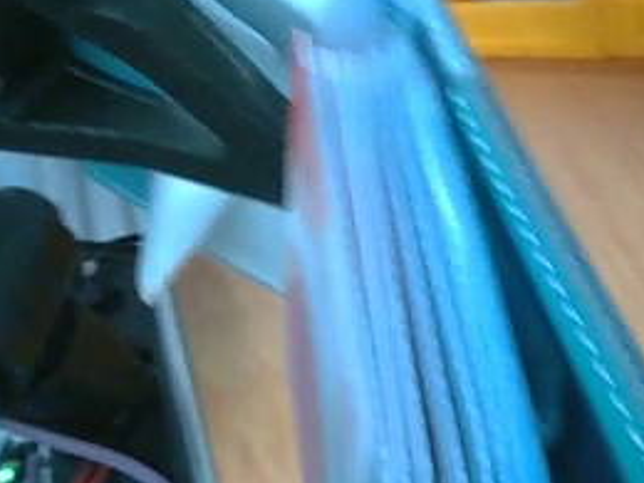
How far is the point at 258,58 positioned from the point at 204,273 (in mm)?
408

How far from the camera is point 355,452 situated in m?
0.086

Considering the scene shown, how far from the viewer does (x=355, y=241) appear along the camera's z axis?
9.4 centimetres

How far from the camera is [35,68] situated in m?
0.176

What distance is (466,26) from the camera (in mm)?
507

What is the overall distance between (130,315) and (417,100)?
457 mm

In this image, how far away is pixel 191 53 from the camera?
0.478 ft

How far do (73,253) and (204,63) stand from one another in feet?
1.041

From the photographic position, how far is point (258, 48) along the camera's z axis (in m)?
0.145

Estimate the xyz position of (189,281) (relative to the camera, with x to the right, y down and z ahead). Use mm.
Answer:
(-73, 21, 550)

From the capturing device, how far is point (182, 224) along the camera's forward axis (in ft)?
0.626

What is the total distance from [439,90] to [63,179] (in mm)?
582

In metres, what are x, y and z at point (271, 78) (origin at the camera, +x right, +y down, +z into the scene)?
(-0.008, -0.025, 0.148)

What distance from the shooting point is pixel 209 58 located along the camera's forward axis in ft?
0.479

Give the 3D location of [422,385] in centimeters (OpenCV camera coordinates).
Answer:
(0.9, 1.2, 8.7)

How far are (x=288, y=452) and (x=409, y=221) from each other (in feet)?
1.235

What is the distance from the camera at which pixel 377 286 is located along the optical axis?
91 millimetres

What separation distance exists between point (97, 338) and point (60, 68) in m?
0.311
